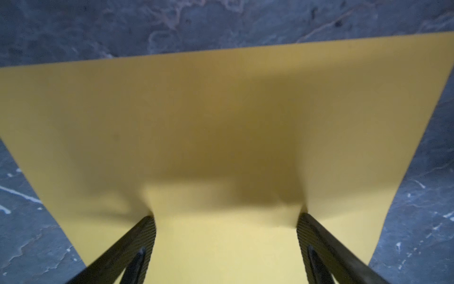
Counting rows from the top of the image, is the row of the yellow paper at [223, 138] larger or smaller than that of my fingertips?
smaller

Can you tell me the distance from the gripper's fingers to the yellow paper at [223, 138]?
5.5 centimetres

